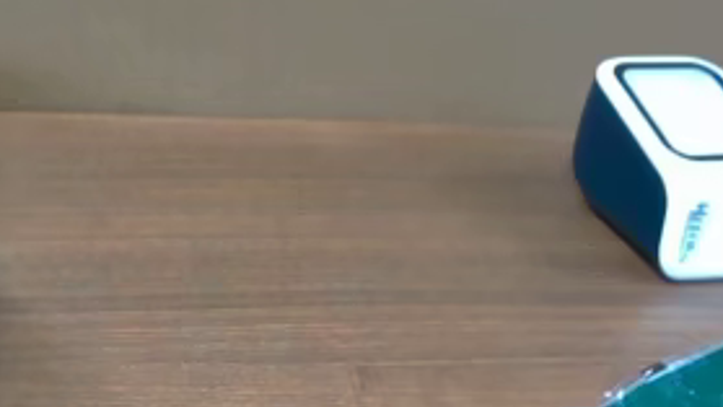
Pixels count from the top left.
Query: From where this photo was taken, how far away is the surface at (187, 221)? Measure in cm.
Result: Around 48.2 cm.
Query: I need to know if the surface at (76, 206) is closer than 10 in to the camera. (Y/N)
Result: N.
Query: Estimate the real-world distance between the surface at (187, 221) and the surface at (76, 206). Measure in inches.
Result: Around 2.7 in.
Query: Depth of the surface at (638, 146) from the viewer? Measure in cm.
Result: Around 49.2 cm.
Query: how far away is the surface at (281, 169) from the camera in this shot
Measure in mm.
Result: Around 557 mm.
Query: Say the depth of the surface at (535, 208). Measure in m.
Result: Around 0.553 m.
